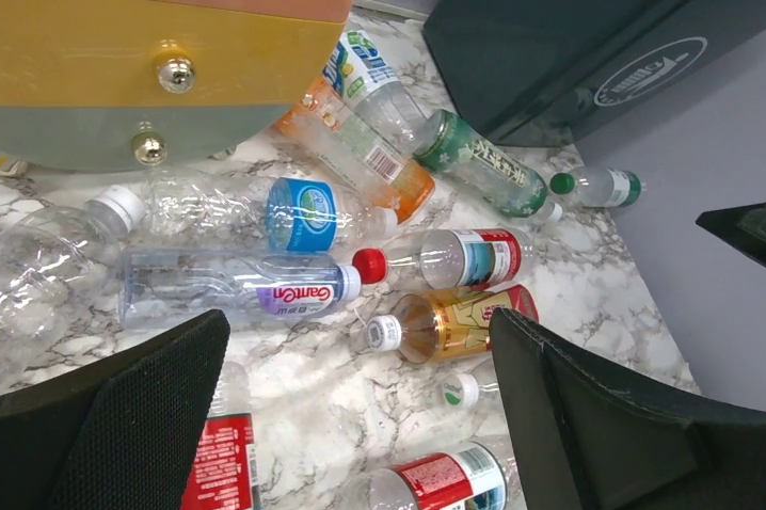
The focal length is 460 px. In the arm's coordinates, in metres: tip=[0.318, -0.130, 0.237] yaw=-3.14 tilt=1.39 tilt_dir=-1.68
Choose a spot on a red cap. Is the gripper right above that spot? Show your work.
Red cap: at (370, 264)
Spot straight below the gripper: (192, 419)
Error right in the picture: about 0.119 m
Error up in the picture: about 0.136 m
Picture right, in the arm's axes = (cos(yaw), sin(yaw)) = (cos(-3.14), sin(-3.14)) = (-1.000, -0.002)
Picture up, in the arm's axes = (-sin(yaw), cos(yaw)) = (0.002, -1.000)
Move = error right * picture right + error up * picture up = 0.119 * (-1.000, -0.002) + 0.136 * (0.002, -1.000) = (-0.119, -0.136) m
Target = tip + move = (0.318, -0.130) + (-0.119, -0.136) = (0.199, -0.266) m
Distance to move = sqrt((-0.119)^2 + (-0.136)^2) = 0.181 m
Lined up (within 0.02 m)? 0.181 >= 0.02, so no
